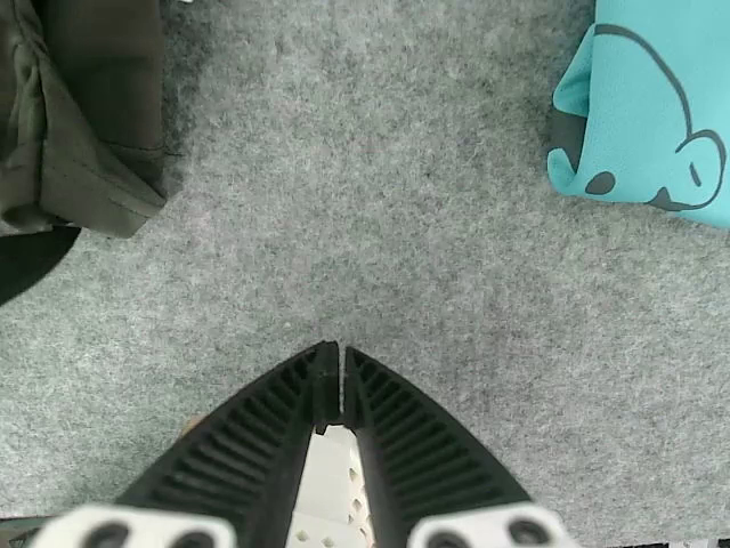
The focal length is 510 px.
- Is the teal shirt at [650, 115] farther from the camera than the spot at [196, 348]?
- No
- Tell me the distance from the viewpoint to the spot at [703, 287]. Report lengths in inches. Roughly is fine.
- Depth: 9 in.
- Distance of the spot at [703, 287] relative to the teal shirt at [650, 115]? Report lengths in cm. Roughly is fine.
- The distance is about 9 cm.
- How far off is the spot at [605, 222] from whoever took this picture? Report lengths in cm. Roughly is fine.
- Looks like 21 cm.
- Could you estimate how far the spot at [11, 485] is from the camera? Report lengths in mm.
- Depth: 250 mm.
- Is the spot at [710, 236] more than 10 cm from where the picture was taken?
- Yes
